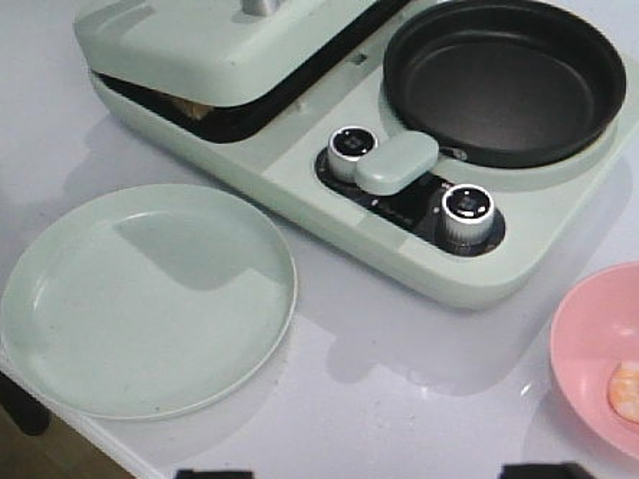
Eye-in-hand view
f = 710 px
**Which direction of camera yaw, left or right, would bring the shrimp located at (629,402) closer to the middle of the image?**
Right

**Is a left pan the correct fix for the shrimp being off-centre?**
No

